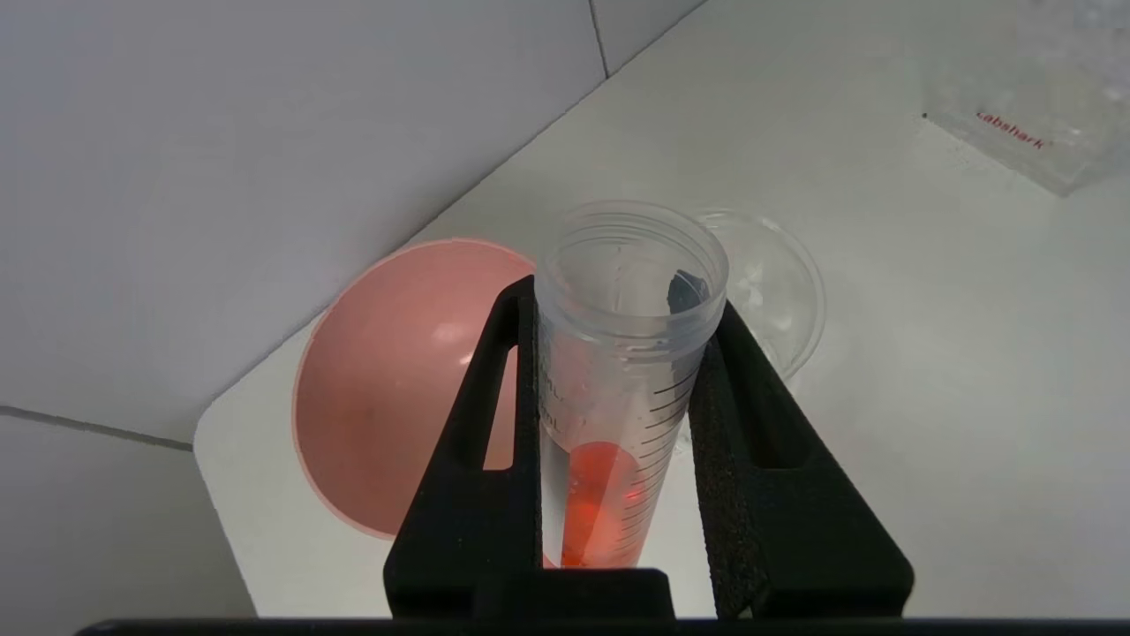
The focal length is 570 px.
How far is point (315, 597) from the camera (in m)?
0.330
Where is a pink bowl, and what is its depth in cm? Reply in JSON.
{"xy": [390, 347], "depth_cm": 33.1}
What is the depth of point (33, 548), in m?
0.383
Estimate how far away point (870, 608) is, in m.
0.063
